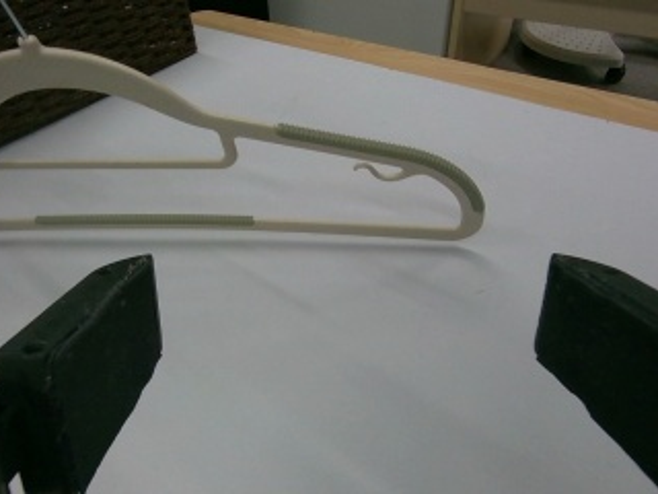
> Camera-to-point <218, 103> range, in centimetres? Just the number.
42.5
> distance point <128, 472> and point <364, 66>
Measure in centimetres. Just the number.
41.2
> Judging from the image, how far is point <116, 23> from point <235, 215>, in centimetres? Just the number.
27.7
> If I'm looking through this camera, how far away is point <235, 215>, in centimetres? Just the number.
29.7
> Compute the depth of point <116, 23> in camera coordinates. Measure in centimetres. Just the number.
42.5
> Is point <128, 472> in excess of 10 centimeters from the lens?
yes
